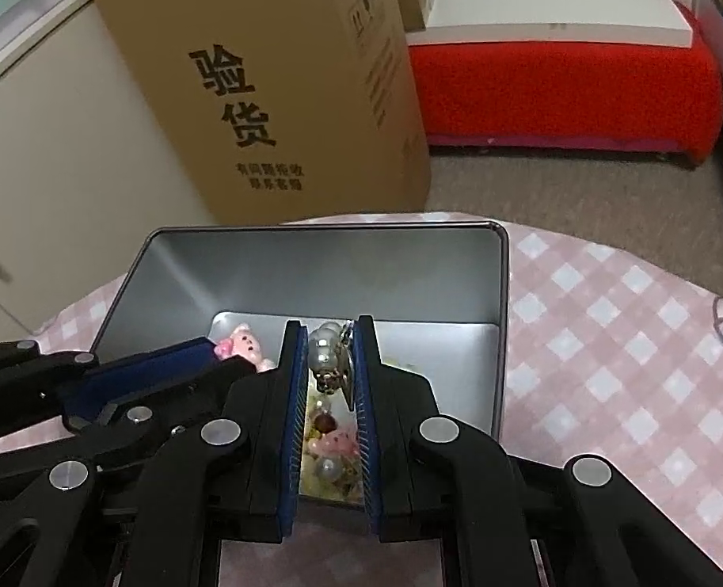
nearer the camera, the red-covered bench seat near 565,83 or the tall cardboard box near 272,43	The tall cardboard box
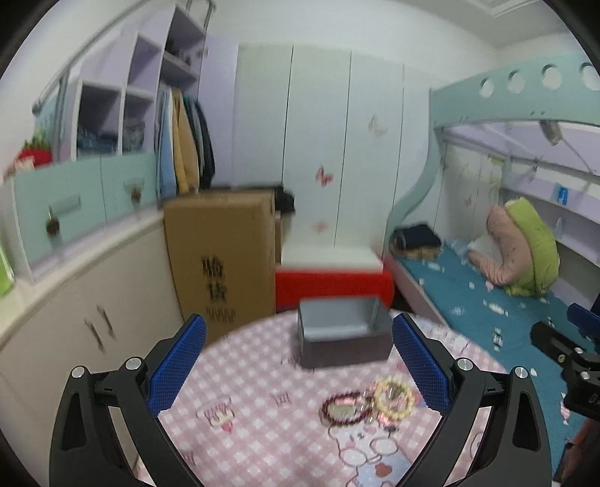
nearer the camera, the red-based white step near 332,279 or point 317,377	Point 317,377
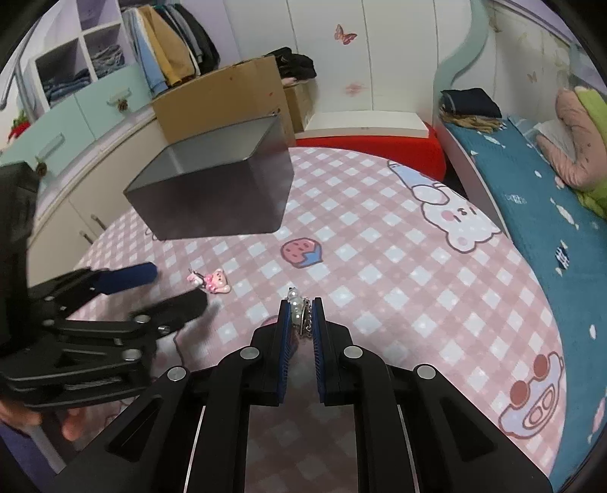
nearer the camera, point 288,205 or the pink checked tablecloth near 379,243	The pink checked tablecloth near 379,243
